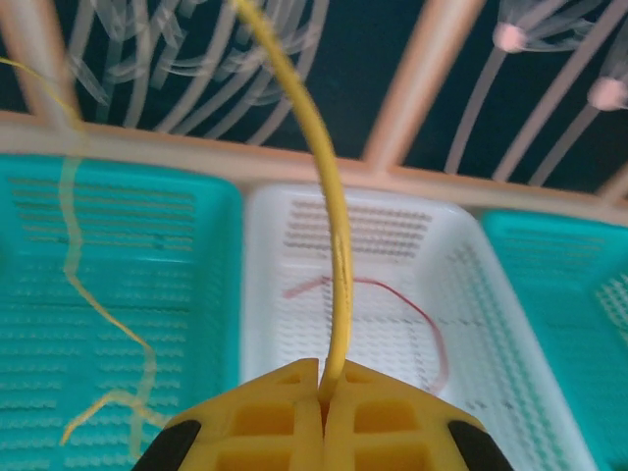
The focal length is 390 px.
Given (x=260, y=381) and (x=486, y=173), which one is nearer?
(x=260, y=381)

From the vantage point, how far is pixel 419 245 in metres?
0.482

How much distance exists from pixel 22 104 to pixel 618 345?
75.1 centimetres

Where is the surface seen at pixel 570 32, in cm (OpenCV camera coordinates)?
(24.2, -19.2, 36.0)

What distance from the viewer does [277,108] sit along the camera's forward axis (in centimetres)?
39.9

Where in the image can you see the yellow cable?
[340, 247]

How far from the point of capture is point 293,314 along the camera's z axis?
16.94 inches

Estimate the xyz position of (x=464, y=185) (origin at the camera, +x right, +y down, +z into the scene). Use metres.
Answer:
(0.196, -0.067, 0.497)

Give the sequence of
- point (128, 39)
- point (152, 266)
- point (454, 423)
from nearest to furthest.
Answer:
point (454, 423), point (128, 39), point (152, 266)

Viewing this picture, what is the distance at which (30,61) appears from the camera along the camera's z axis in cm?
34.4

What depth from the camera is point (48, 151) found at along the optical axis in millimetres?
407

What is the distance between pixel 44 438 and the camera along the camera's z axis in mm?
308

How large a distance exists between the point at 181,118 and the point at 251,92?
0.261 ft

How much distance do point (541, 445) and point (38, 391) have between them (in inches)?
16.77

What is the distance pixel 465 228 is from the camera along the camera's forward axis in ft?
1.465

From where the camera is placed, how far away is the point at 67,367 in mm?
345

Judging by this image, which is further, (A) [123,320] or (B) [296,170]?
(B) [296,170]

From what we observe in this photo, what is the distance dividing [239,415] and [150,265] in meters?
0.398
